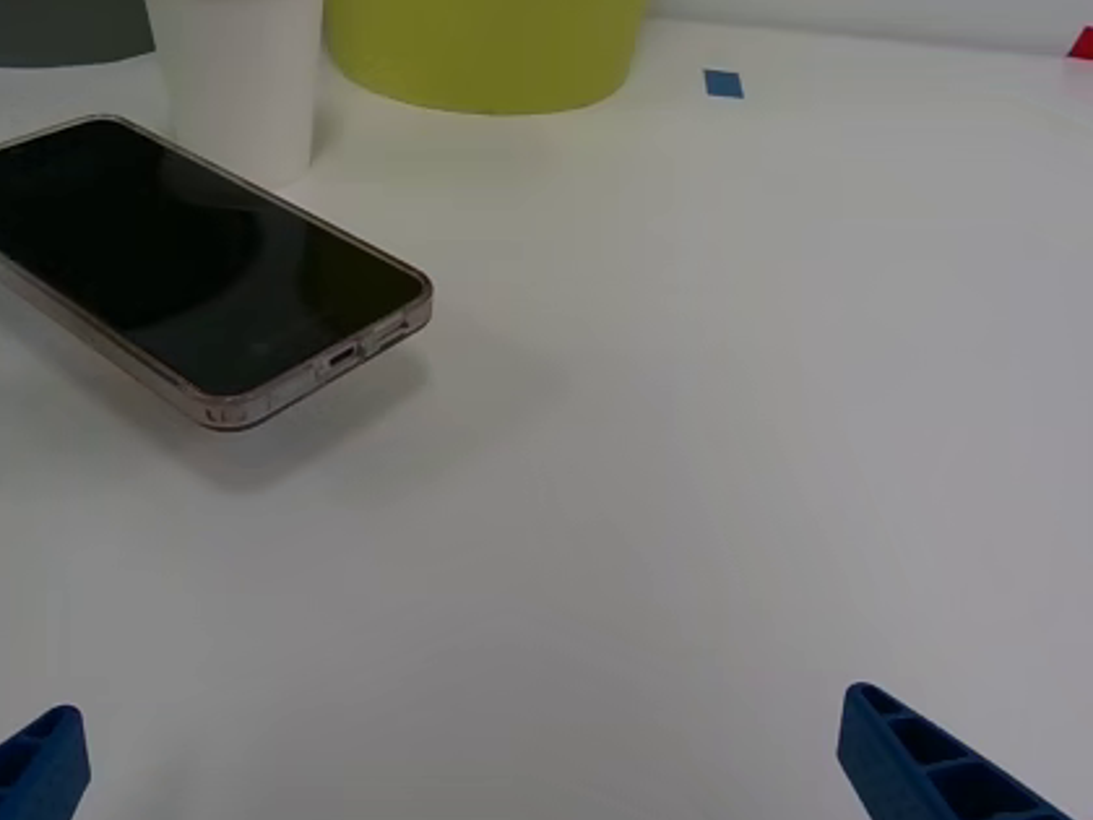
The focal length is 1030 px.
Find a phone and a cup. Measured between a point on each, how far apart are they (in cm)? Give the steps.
Phone: pixel (170, 259), depth ≈ 28.8 cm
Cup: pixel (230, 42), depth ≈ 35.8 cm
Gap in the image plane ≈ 8.8 cm
Depth gap = 35.8 − 28.8 = 7.0 cm
Distance = √(gap in the image plane² + depth gap²) = √(8.8² + 7.0²) = 11.2 cm
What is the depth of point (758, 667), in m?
0.24
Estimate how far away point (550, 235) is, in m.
0.39
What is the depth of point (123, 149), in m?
0.34
